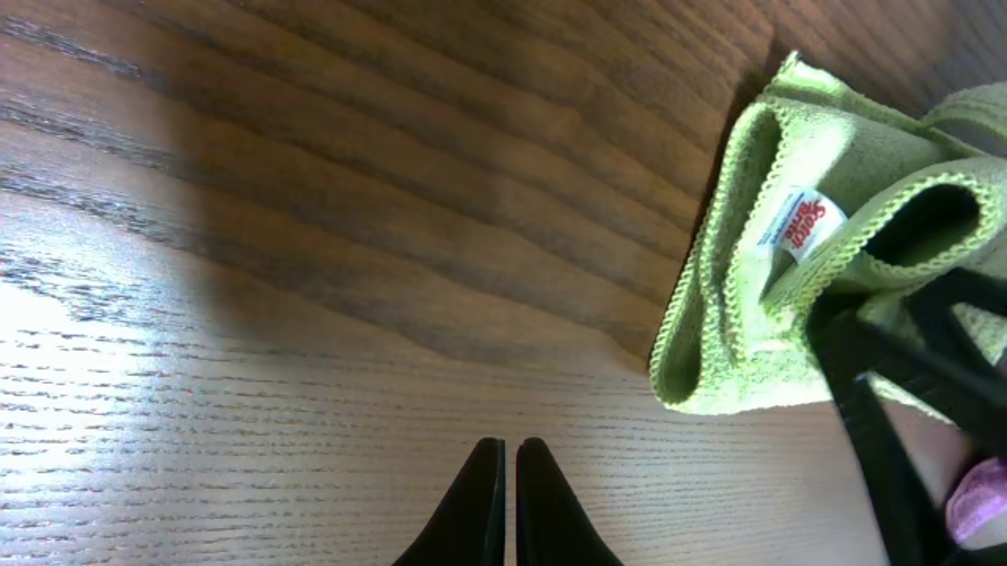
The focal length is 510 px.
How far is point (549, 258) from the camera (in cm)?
13.8
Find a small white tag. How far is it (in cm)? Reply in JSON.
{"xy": [809, 219], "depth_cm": 14.5}
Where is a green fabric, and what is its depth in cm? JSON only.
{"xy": [820, 140], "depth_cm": 13.9}
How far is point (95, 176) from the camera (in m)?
0.09
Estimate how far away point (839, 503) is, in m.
0.30
